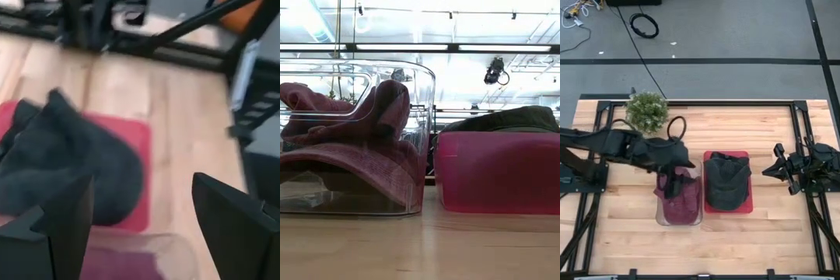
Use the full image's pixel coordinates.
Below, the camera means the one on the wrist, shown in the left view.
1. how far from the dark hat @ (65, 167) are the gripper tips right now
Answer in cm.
24.7 cm in a straight line.
